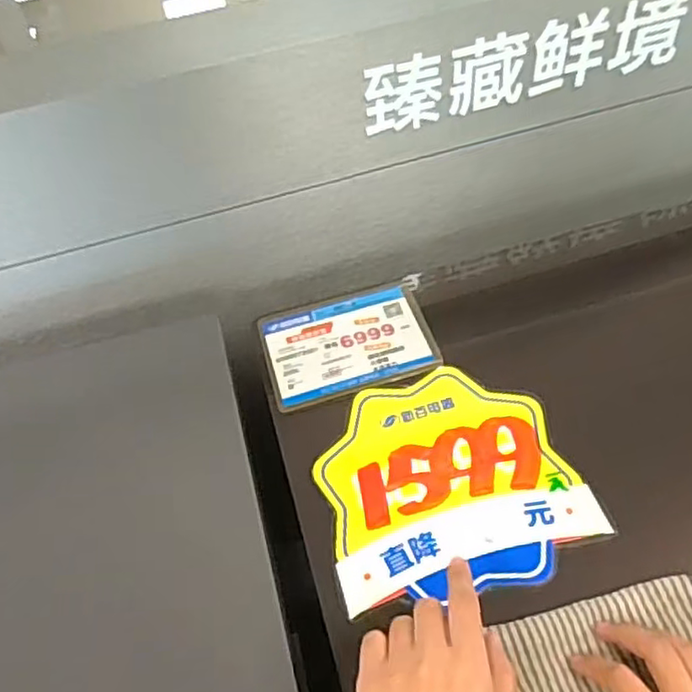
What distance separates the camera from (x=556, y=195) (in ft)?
2.720

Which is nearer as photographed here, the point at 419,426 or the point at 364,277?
the point at 419,426

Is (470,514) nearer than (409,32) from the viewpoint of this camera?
Yes

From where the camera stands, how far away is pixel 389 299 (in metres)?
0.663

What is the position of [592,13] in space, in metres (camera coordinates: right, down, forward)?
(0.241, -0.326, 0.652)

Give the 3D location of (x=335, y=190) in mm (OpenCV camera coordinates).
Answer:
(-11, -167, 715)

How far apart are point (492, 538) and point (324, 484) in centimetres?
13.8

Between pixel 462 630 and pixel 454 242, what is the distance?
0.551 meters

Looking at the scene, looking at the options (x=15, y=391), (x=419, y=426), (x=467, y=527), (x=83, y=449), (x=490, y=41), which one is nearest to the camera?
(x=467, y=527)

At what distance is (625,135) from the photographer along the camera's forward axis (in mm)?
788

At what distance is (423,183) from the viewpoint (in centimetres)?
75.4

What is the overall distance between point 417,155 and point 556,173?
19.3 cm

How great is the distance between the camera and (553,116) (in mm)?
734

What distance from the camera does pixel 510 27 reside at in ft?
2.089

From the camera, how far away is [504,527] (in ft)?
1.664

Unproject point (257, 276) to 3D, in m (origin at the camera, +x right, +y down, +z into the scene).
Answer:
(-0.105, -0.082, 0.786)

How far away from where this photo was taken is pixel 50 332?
0.757m

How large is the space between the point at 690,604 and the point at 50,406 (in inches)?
27.82

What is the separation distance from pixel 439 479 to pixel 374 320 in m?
0.177

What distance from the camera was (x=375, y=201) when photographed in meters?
0.747

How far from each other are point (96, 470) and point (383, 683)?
0.641 meters

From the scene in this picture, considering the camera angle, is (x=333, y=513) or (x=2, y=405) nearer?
(x=333, y=513)

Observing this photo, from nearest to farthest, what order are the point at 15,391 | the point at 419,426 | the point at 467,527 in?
the point at 467,527
the point at 419,426
the point at 15,391
